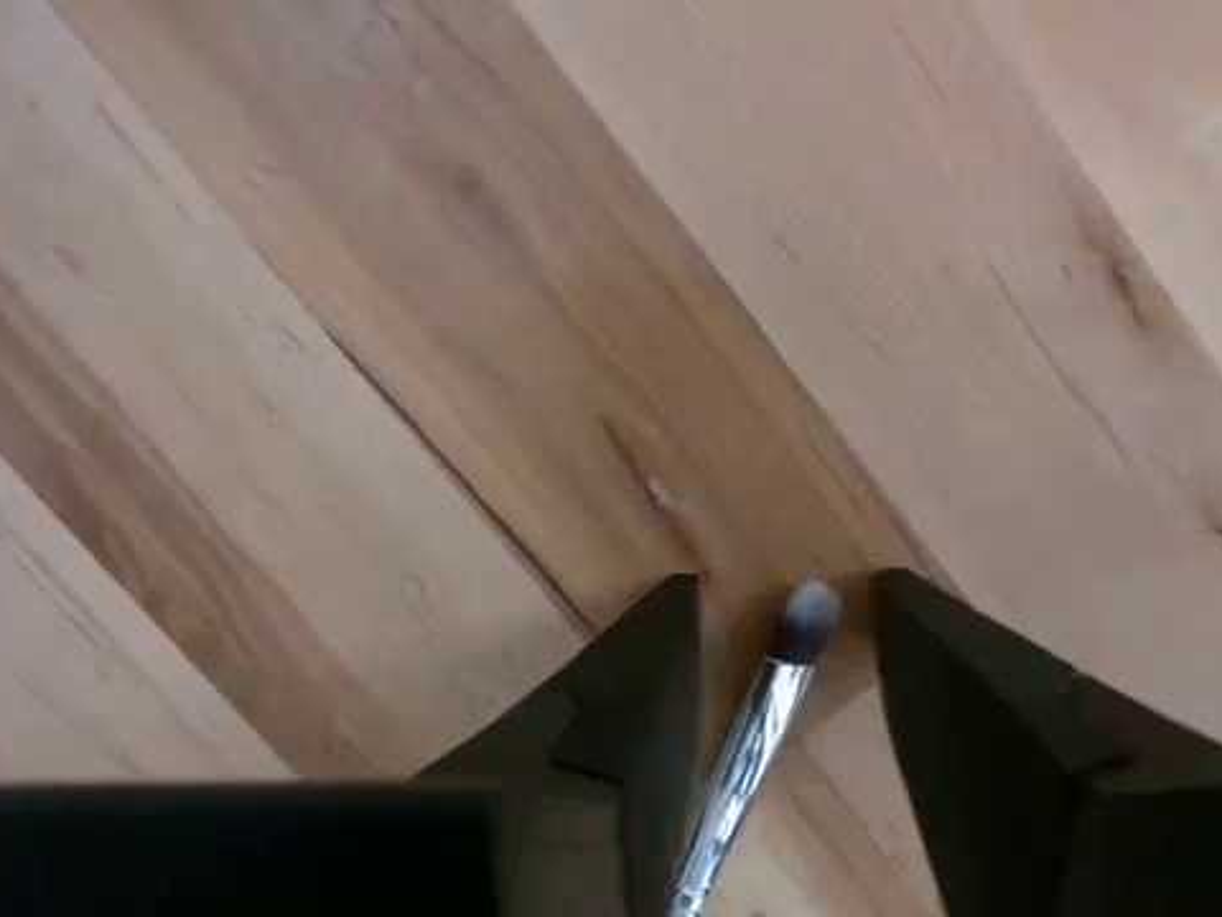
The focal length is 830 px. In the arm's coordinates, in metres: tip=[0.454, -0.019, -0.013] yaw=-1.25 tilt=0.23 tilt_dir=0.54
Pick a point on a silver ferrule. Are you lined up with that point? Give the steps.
Silver ferrule: at (765, 722)
Going straight down, the gripper lands at: (801, 598)
Offset right in the image ~ -0.004 m
Offset up in the image ~ -0.013 m
Image right, in the arm's axes = (cos(yaw), sin(yaw)) = (cos(-1.25), sin(-1.25)) = (0.315, -0.949)
Image up, in the arm's axes = (-sin(yaw), cos(yaw)) = (0.949, 0.315)
Move = offset right * image right + offset up * image up = -0.004 * (0.315, -0.949) + (-0.013) * (0.949, 0.315) = (-0.014, 0.000) m
Target = tip + move = (0.454, -0.019) + (-0.014, 0.000) = (0.440, -0.019) m
Length of the move = sqrt((-0.014)**2 + 0.000**2) = 0.014 m
Lined up (within 0.02 m)? 0.014 < 0.02, so yes
